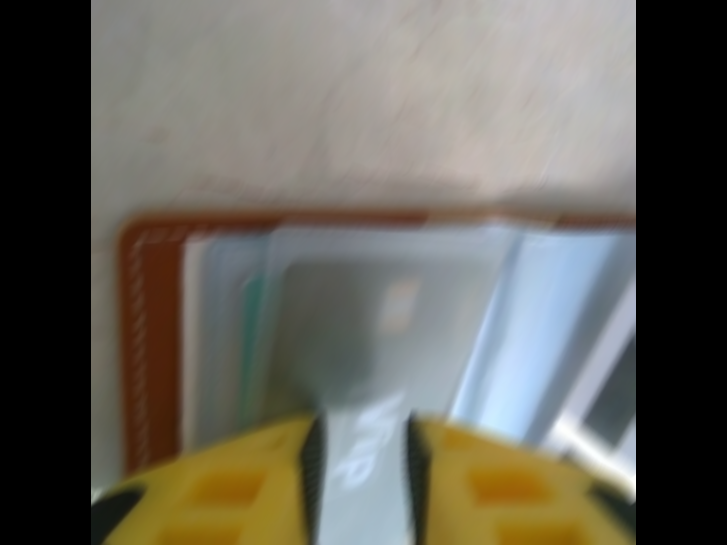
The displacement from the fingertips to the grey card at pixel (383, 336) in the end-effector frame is 0.4cm to the right, 1.7cm up and 1.2cm forward.
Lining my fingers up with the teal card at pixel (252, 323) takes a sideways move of 1.9cm to the left.
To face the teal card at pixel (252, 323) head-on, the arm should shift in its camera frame up.
